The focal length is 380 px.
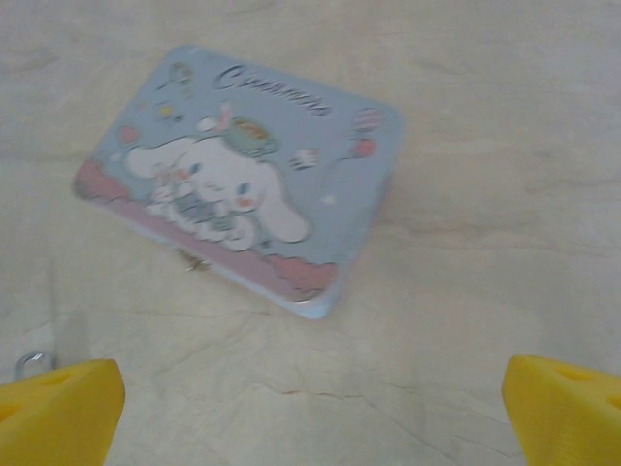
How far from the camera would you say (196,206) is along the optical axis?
0.719 feet

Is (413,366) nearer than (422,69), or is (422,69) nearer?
(413,366)

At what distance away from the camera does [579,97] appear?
11.61 inches

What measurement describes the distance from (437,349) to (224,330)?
14.3 centimetres

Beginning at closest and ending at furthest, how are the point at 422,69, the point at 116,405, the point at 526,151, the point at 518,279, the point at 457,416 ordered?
the point at 116,405, the point at 457,416, the point at 518,279, the point at 526,151, the point at 422,69

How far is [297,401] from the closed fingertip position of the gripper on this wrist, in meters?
0.167

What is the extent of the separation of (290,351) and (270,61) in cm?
25.7

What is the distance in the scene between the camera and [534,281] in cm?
25.1

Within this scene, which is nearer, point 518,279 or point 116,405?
point 116,405

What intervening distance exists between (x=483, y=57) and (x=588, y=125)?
9.9 cm

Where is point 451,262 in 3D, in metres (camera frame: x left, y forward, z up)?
(-0.101, 0.263, -0.020)

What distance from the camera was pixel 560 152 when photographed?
281mm

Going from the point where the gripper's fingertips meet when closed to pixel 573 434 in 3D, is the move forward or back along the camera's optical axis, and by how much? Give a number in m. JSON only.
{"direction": "back", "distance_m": 0.022}

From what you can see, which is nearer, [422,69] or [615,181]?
[615,181]

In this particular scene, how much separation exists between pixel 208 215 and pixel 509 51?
288 millimetres

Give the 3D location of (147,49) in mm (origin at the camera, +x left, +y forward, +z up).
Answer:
(158, 379, 186)

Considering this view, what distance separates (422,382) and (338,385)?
0.053 meters

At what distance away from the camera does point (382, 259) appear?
0.270 m

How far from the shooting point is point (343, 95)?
231mm

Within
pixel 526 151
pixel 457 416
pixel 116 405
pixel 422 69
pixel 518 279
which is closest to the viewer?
pixel 116 405

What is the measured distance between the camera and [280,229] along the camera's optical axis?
207mm

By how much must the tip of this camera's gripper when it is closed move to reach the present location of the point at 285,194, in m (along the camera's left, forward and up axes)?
(0.013, 0.121, 0.057)

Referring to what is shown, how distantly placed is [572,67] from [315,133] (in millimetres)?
238

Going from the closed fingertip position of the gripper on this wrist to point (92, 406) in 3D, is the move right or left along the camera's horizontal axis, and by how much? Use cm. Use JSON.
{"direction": "left", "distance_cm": 4.8}

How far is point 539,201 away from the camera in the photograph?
10.61 inches

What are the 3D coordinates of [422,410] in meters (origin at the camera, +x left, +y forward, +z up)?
(-0.072, 0.232, -0.108)

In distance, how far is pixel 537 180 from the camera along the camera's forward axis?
0.904 ft
